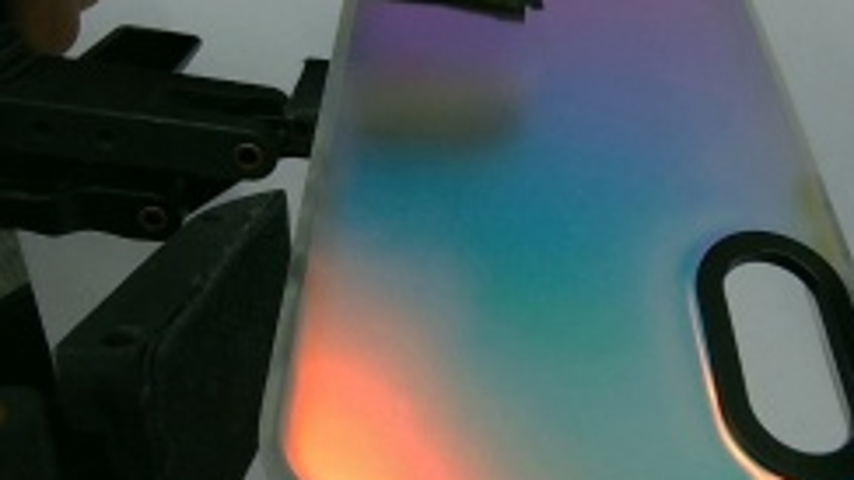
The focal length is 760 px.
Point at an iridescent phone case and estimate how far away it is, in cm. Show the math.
Location: (558, 166)
Endpoints: (306, 203), (824, 203)
Span in the image = 824 - 306 = 518 px
True span ~ 6.1 cm
Distance = focal length * true span / span in the image = 760 * 6.1 / 518 = 8.9 cm
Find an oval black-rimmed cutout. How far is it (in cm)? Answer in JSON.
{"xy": [813, 467], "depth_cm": 7.4}
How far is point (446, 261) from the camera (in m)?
0.084
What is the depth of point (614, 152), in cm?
9.3
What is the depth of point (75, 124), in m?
0.132
